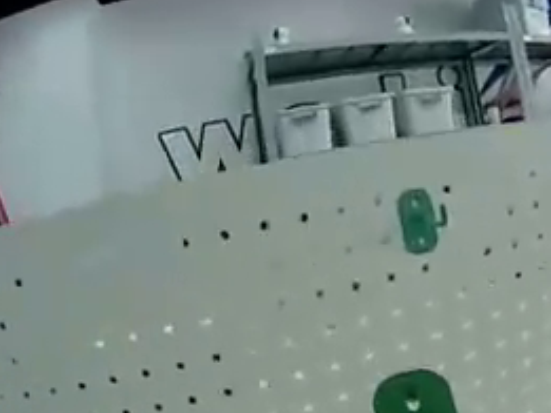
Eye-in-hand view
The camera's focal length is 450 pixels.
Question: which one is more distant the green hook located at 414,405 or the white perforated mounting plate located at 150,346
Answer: The white perforated mounting plate lies farther out.

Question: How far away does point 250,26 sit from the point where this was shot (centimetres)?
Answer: That's 272.3 cm.

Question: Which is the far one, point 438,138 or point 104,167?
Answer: Point 104,167 sits farther back.

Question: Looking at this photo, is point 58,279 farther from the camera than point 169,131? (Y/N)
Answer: N

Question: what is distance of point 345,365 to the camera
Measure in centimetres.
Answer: I'd say 29.2 cm.

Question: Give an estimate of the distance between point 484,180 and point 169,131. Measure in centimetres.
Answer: It's about 253.6 cm.

